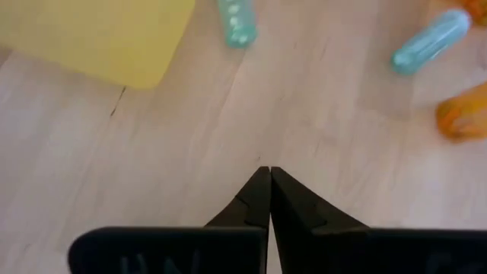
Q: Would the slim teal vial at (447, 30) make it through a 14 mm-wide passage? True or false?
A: False
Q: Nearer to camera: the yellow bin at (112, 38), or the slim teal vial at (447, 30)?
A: The yellow bin
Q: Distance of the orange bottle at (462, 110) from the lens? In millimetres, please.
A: 190 mm
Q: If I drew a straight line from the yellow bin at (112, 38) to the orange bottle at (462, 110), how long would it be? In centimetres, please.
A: 27.1 cm
